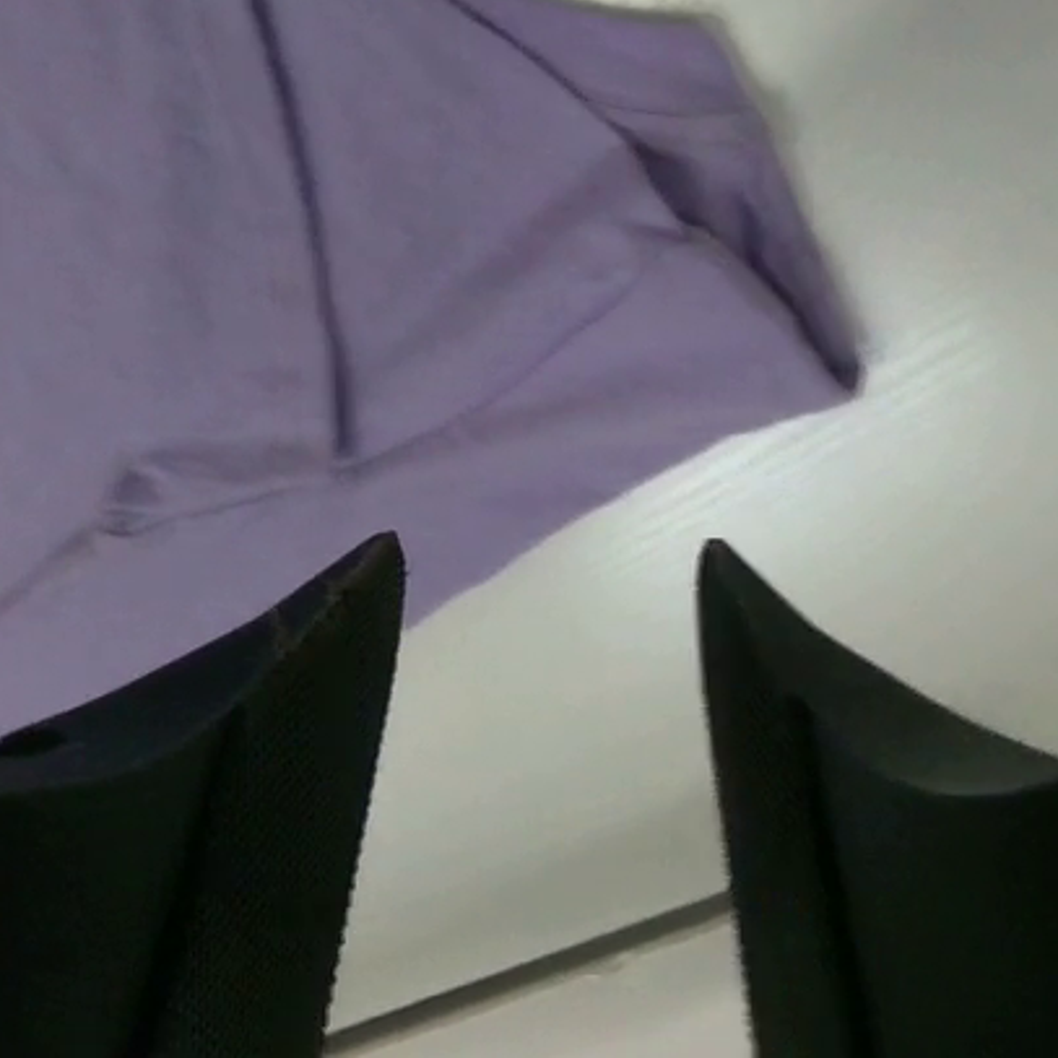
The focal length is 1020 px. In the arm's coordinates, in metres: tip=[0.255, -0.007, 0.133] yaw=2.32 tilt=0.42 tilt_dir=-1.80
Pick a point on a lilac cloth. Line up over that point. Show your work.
Lilac cloth: at (128, 315)
Where the gripper would land: (688, 262)
Offset right in the picture ≈ -0.162 m
Offset up in the picture ≈ -0.029 m
Picture right, in the arm's axes = (cos(yaw), sin(yaw)) = (cos(2.32), sin(2.32)) = (-0.681, 0.732)
Picture up, in the arm's axes = (-sin(yaw), cos(yaw)) = (-0.732, -0.681)
Move = offset right · picture right + offset up · picture up = -0.162 · (-0.681, 0.732) + (-0.029) · (-0.732, -0.681) = (0.132, -0.099) m
Goal = tip + move = (0.255, -0.007) + (0.132, -0.099) = (0.387, -0.106) m
Distance to move = √(0.132² + (-0.099)²) = 0.165 m
Lined up to begin with (within 0.02 m)? 0.165 ≥ 0.02, so no
